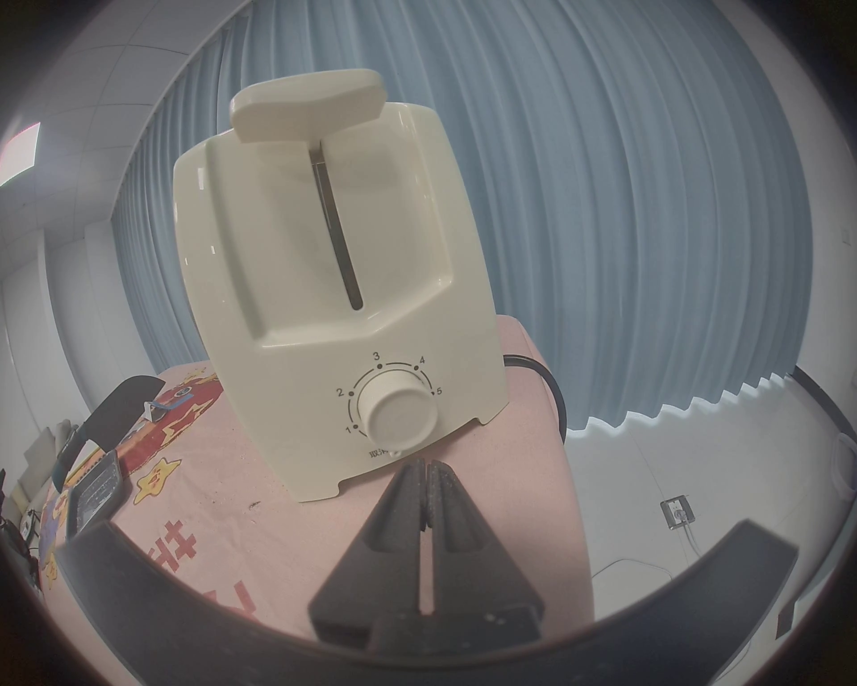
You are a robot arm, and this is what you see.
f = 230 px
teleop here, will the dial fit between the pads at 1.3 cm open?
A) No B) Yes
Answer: A)
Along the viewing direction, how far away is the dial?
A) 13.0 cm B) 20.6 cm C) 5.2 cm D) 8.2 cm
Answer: D)
